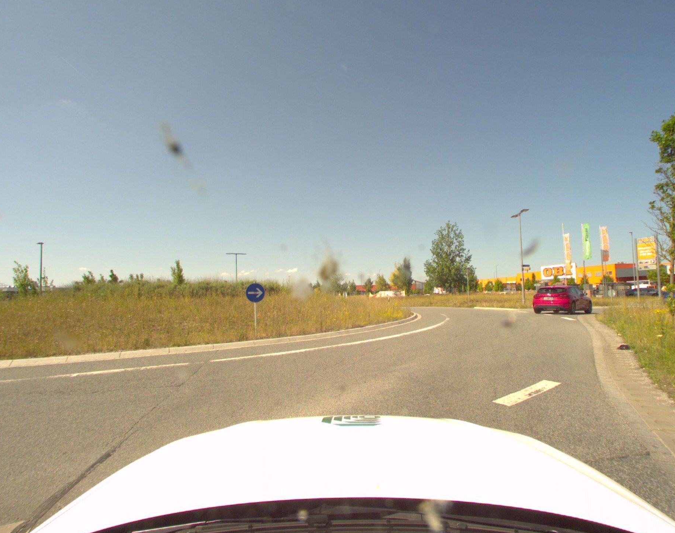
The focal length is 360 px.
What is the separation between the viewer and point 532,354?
7110 mm

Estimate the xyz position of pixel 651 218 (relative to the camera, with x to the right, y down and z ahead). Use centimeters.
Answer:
(914, -137, 1025)

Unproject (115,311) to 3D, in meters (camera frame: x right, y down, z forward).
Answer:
(-7.74, 1.57, 12.68)

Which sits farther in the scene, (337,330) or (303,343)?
(337,330)

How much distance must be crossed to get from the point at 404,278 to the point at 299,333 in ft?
178

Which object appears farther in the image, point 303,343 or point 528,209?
point 528,209

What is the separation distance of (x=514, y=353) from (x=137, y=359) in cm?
802

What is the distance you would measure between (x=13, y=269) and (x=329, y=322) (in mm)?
49380

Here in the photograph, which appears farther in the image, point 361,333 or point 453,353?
point 361,333

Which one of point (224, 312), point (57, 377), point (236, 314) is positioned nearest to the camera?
point (57, 377)

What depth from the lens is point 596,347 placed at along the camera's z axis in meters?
7.66

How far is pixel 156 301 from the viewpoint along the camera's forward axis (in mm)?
13645

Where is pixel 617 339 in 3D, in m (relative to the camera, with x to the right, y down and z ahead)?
(7.05, 1.82, 8.79)

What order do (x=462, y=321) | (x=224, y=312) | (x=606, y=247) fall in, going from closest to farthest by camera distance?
1. (x=224, y=312)
2. (x=462, y=321)
3. (x=606, y=247)

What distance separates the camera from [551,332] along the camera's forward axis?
10.3m

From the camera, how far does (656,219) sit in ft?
33.3

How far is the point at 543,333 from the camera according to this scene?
10121mm

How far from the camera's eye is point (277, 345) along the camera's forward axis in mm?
9101

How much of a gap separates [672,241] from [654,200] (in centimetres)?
131

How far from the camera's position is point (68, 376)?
640cm

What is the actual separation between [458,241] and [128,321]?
147 ft

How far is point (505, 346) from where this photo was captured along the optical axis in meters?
8.05

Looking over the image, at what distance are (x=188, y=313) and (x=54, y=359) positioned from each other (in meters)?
5.05
